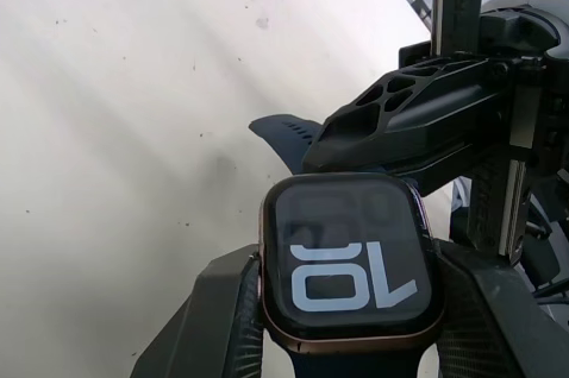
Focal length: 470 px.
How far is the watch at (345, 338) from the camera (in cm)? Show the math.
Real size ≈ 2.9 cm
Endpoints: (273, 338), (435, 338)
Size in pixels = 435 - 273 = 162 px
Depth = focal length · real size / size in pixels = 470 · 2.9 / 162 = 8.4 cm
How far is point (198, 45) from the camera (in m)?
0.23
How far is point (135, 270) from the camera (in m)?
0.15
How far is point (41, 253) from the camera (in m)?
0.14
